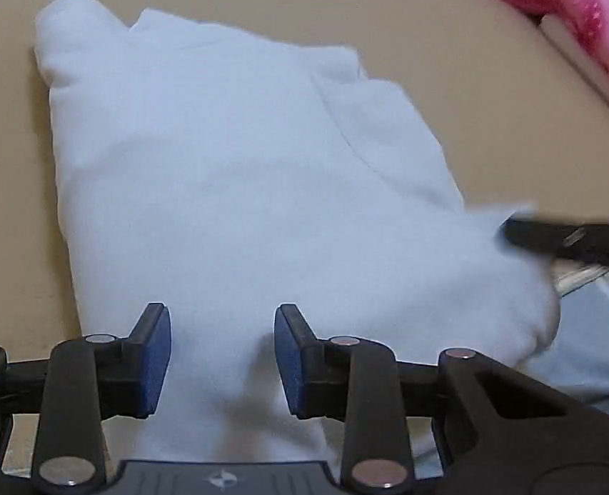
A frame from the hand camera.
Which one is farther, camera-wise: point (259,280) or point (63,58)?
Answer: Of point (259,280) and point (63,58), the camera is farther from point (63,58).
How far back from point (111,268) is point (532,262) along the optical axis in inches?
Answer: Point (532,262) sits deeper in the scene than point (111,268), by 3.1 inches.
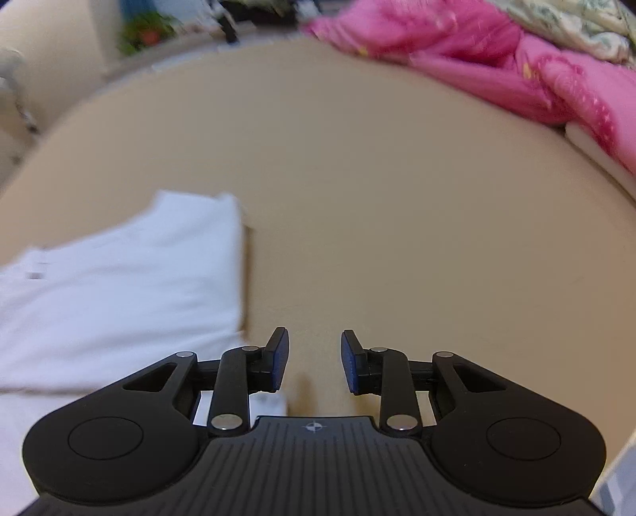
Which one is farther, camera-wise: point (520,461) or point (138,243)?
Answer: Of point (520,461) and point (138,243), the camera is farther from point (138,243).
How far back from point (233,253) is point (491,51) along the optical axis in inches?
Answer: Point (491,51) sits deeper in the scene than point (233,253), by 11.1 inches.
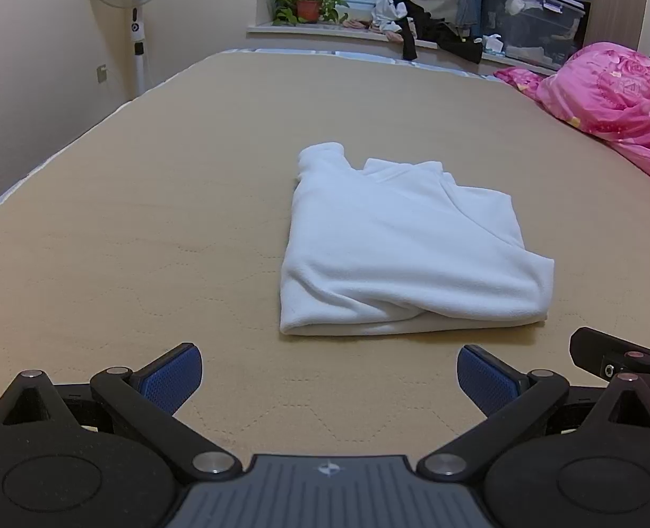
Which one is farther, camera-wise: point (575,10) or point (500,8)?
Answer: Of point (575,10) and point (500,8), the camera is farther from point (500,8).
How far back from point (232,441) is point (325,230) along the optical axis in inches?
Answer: Point (325,230) sits deeper in the scene than point (232,441), by 4.1 inches.
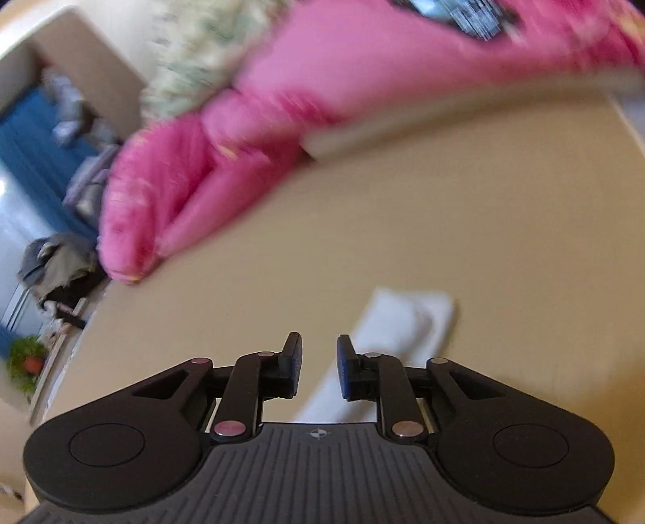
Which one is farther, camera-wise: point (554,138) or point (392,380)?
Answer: Of point (554,138) and point (392,380), the camera is farther from point (554,138).
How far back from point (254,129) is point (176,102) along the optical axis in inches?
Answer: Point (176,102) sits deeper in the scene than point (254,129), by 4.8 inches.
